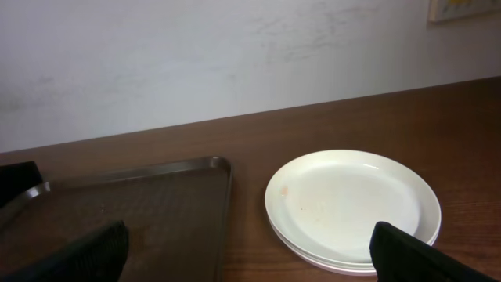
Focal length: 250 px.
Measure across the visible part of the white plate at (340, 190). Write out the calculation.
Real size ≈ 18.1 cm
Opposite edges: (266, 208), (439, 208)
Apparent size = 439 - 266 = 173 px
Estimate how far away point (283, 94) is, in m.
0.605
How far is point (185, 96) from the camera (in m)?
0.621
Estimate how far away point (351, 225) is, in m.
0.281
